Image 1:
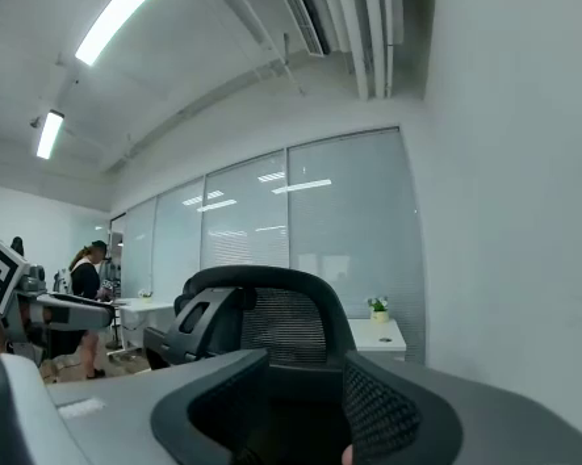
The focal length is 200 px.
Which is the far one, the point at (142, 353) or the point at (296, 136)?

The point at (142, 353)

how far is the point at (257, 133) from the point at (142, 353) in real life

3.52 m

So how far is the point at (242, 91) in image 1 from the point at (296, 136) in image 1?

1.37 m

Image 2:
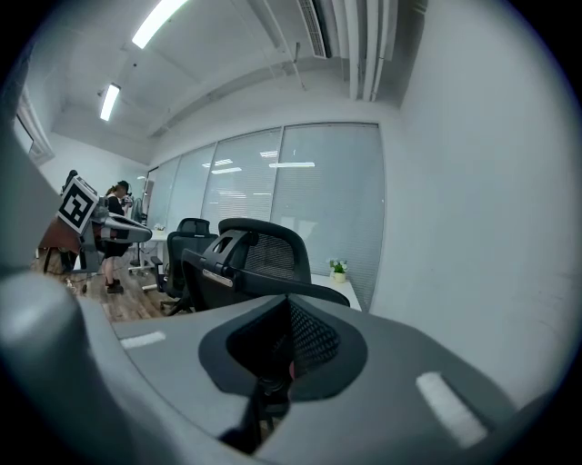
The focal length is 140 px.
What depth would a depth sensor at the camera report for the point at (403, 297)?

0.97 m

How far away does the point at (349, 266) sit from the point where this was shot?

1.20 m

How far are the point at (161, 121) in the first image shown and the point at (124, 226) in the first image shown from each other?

2.10 m

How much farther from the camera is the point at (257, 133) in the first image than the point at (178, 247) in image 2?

1.21 m

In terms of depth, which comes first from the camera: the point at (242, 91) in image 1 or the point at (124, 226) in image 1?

The point at (242, 91) in image 1

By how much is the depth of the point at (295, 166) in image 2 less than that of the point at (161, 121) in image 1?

1.24 m

